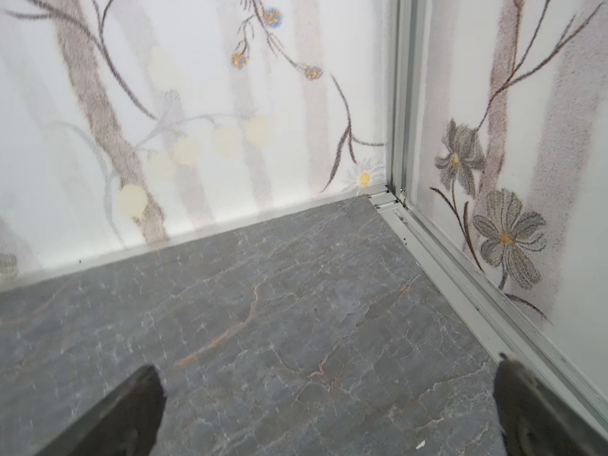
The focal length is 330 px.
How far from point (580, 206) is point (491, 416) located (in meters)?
0.178

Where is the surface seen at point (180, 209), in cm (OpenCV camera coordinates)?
(-17.6, -2.7, 49.6)

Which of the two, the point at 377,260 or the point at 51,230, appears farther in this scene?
the point at 51,230

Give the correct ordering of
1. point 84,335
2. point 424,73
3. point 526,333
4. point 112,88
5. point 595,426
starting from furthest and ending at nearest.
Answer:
point 424,73 → point 112,88 → point 84,335 → point 526,333 → point 595,426

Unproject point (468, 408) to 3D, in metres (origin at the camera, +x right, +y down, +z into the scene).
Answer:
(0.130, 0.132, 0.270)

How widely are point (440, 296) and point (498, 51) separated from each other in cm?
24.0

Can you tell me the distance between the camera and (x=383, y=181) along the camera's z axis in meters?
0.563

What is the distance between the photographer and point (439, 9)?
36.5cm

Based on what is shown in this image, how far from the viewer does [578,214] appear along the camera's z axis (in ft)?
0.903

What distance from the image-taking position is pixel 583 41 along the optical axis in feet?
0.750

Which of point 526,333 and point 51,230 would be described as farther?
point 51,230

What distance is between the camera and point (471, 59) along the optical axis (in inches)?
13.42

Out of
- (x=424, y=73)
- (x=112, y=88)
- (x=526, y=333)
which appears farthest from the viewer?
(x=424, y=73)

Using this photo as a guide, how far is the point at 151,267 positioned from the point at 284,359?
0.718ft

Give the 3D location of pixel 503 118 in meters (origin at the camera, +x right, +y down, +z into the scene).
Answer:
(0.205, -0.105, 0.321)

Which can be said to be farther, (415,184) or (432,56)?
(415,184)

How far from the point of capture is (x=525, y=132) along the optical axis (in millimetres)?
302

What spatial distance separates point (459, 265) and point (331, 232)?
0.169 meters

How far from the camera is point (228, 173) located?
0.489 meters

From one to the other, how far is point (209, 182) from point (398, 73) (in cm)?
30.5

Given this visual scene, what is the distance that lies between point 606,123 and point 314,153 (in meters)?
0.348

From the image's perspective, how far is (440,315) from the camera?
0.335 metres

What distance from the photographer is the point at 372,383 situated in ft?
0.971
